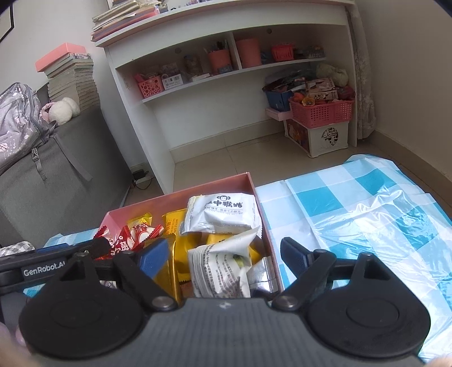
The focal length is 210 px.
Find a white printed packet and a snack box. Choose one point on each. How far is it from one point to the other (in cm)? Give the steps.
White printed packet: pixel (217, 213), depth ≈ 21.6 cm
Snack box: pixel (163, 204), depth ≈ 32.2 cm
Difference in the image plane ≈ 8.8 cm
Depth difference = 32.2 − 21.6 = 10.6 cm
Distance = √(difference in the image plane² + depth difference²) = √(8.8² + 10.6²) = 13.8 cm
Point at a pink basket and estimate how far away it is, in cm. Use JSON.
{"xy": [321, 115], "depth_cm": 80.8}
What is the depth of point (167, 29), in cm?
52.9
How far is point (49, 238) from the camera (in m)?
0.432
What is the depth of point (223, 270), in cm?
16.4
